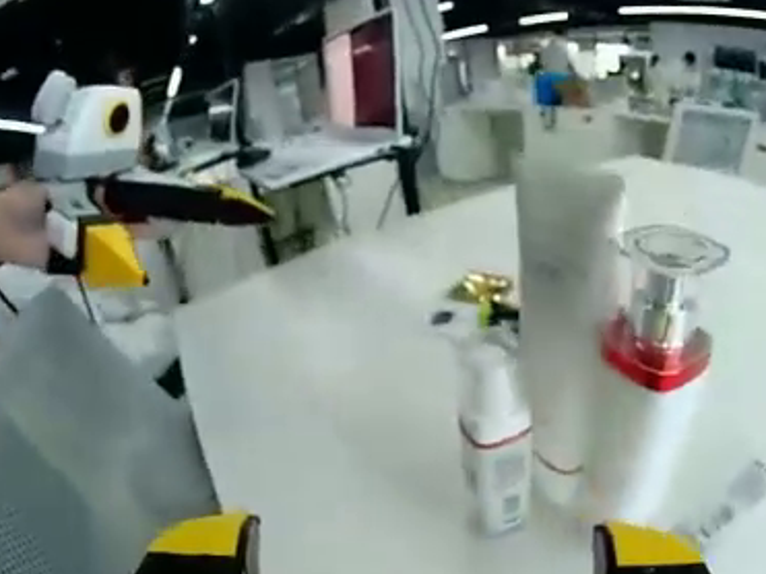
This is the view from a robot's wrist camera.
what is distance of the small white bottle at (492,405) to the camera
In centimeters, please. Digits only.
17.3

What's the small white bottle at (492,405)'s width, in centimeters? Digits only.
3.0

